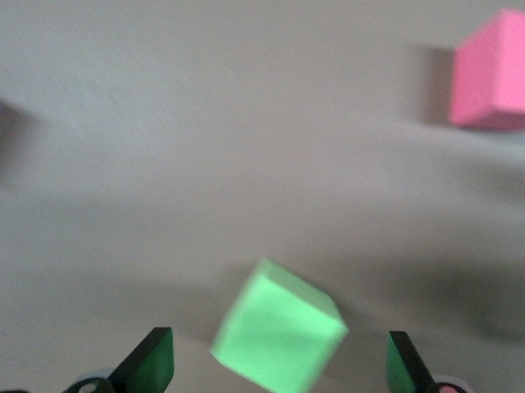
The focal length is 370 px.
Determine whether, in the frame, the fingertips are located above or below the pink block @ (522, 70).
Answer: below
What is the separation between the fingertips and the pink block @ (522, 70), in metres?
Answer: ~0.217 metres
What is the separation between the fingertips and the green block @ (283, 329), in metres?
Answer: ~0.058 metres
